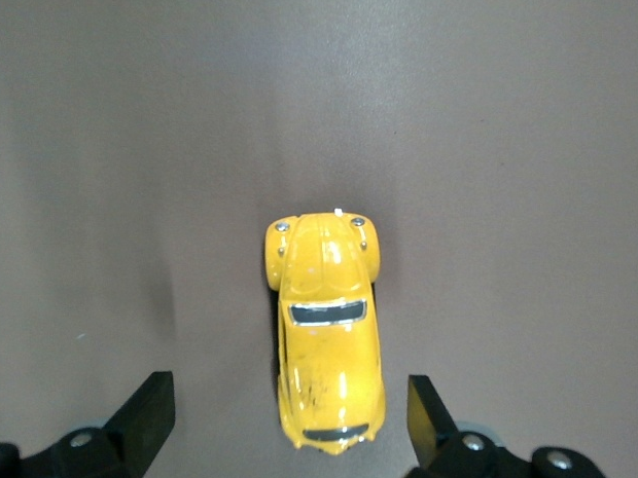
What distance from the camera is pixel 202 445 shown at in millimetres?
184

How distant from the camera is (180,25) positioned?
0.563 ft

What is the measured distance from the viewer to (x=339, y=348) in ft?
0.48

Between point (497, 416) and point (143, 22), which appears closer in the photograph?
point (143, 22)

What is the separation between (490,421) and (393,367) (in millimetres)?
56

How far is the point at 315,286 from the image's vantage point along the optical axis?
148mm

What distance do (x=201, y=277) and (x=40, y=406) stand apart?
0.09m

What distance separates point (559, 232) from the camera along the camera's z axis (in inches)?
7.42

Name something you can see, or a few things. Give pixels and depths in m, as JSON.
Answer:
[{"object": "yellow beetle car", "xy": [326, 338], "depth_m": 0.147}]

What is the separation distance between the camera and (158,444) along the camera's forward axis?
0.447 ft

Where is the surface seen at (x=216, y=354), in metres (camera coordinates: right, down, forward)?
(-0.047, 0.053, 0.182)

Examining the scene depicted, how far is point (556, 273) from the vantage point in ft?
0.62

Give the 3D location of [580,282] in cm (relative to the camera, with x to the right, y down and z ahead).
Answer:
(12.7, 2.1, 19.1)

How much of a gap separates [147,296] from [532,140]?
0.627 ft

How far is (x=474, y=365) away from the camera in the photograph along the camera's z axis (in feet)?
0.62

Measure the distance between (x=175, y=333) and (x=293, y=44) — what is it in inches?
5.50
